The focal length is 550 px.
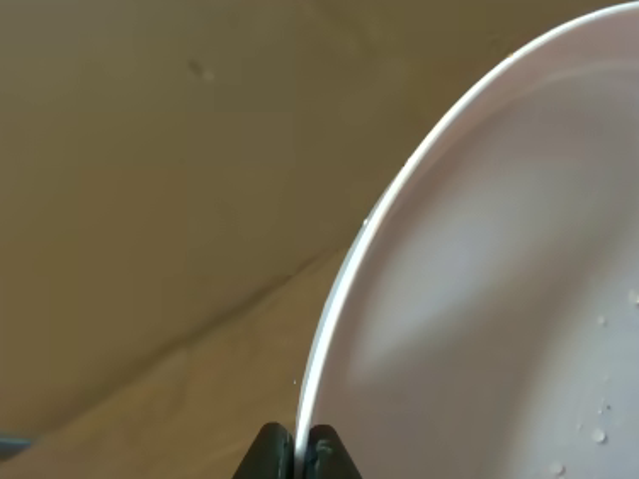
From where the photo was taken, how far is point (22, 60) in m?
0.38

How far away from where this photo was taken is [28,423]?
77.5 centimetres

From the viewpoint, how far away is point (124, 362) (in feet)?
2.21

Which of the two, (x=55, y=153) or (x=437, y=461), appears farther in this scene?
(x=55, y=153)

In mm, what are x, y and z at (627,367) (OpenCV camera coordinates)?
(74, 31, 134)

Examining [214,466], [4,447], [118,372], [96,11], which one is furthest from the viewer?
[4,447]

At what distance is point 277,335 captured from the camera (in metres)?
0.56

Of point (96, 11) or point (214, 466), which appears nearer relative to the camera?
point (96, 11)

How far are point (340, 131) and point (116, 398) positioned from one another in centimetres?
47.2

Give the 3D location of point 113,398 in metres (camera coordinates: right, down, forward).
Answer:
(-0.271, 0.209, 0.707)

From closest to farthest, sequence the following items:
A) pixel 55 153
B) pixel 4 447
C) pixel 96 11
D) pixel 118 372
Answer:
pixel 96 11, pixel 55 153, pixel 118 372, pixel 4 447

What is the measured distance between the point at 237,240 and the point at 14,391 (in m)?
0.41

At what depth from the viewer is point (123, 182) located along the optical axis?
1.528ft

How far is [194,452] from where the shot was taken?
0.55 meters

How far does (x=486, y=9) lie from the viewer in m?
0.41

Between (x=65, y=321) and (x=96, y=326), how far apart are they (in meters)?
0.03

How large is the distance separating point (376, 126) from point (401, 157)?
0.04m

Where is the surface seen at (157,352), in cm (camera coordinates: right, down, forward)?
(-19.9, 13.9, 66.6)

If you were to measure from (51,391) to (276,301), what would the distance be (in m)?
0.36

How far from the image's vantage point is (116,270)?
1.793 ft

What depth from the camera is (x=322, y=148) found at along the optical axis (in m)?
0.47

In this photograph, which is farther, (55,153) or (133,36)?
(55,153)

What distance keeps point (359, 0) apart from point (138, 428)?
521mm
